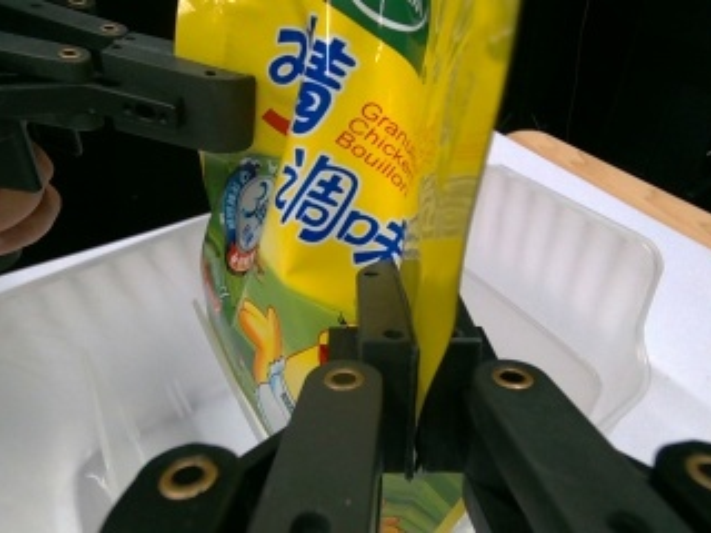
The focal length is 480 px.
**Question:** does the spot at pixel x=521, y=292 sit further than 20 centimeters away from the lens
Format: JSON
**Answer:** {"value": true}

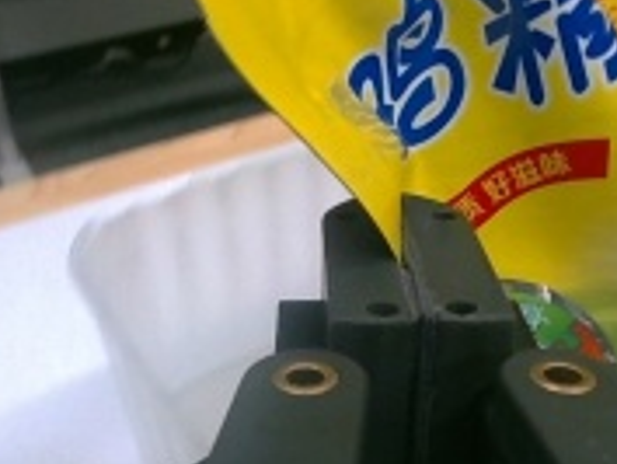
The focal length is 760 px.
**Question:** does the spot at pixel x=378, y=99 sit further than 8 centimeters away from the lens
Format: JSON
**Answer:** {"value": true}

